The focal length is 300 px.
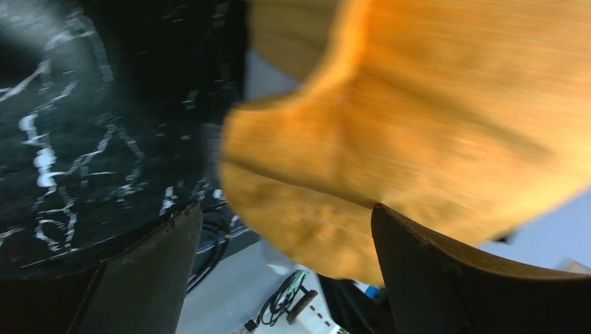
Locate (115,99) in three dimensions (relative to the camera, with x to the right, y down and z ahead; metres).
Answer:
(-0.111, -0.045, 0.190)

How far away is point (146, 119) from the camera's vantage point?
0.706ft

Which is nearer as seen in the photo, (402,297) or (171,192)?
(402,297)

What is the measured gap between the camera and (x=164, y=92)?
214mm

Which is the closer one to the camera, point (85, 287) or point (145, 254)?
point (85, 287)

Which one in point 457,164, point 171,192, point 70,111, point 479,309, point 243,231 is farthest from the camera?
point 243,231

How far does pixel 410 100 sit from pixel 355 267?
104 millimetres

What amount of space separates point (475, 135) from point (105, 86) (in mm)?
202

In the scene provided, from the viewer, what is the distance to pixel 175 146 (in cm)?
25.2

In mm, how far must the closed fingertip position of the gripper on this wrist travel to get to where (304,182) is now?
15

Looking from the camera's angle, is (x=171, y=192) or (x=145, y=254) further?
(x=171, y=192)

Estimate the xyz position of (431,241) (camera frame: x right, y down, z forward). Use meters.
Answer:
(0.044, 0.022, 0.092)

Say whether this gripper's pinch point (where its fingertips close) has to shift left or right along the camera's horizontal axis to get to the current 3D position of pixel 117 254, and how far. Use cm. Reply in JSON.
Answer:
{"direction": "left", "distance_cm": 4.4}

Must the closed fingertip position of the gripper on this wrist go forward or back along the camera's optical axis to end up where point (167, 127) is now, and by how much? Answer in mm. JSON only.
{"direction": "forward", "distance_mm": 84}

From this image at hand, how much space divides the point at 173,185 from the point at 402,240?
225 mm

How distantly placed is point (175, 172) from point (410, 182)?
206mm

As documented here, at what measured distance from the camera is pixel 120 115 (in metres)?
0.199

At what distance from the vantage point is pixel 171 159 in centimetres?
25.7

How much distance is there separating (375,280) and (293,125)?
11.4 cm

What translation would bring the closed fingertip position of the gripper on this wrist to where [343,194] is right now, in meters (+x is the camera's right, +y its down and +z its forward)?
(0.029, -0.005, 0.001)

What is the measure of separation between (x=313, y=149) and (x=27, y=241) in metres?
0.206

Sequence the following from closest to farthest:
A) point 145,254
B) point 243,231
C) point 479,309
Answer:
point 479,309, point 145,254, point 243,231

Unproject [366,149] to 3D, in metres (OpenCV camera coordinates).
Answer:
(0.035, -0.010, 0.138)

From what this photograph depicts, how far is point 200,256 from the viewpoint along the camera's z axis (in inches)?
15.31

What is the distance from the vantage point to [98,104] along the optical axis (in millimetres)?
183

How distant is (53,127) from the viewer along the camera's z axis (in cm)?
17.2

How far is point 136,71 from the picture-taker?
18.9 cm
